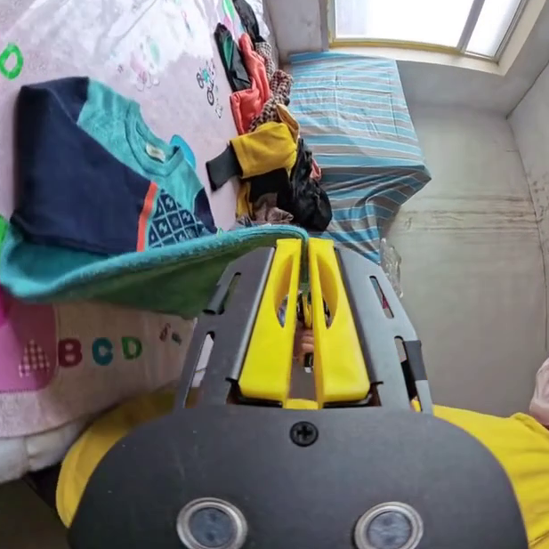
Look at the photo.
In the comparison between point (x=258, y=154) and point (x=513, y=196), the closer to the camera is point (x=258, y=154).
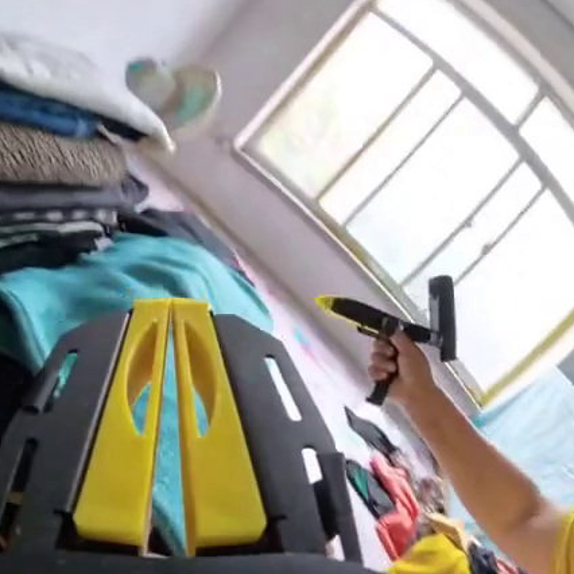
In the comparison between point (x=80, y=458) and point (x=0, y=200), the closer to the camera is point (x=80, y=458).
